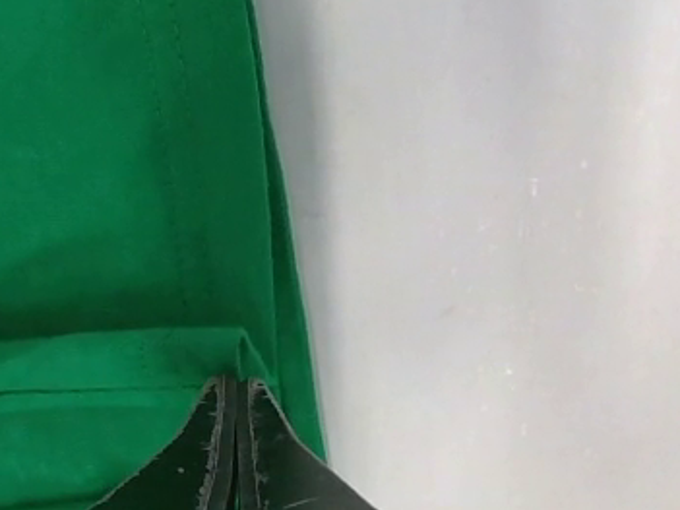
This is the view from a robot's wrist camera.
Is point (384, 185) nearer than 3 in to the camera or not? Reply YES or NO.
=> NO
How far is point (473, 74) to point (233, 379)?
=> Approx. 2.9 in
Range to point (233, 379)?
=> Approx. 5.6 in
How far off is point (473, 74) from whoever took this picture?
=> Approx. 6.0 in
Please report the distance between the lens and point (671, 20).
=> Approx. 5.9 in
